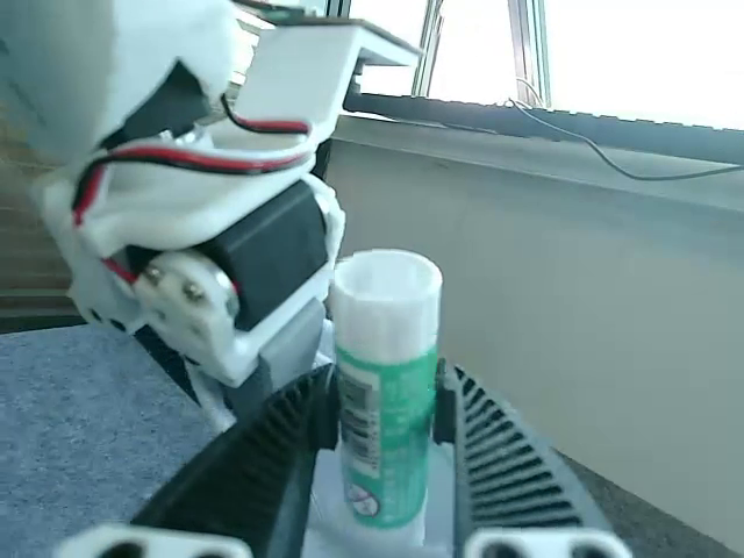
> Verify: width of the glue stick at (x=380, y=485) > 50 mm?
no
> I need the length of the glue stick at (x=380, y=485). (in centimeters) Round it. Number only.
7
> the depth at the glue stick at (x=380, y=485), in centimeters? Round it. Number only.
12
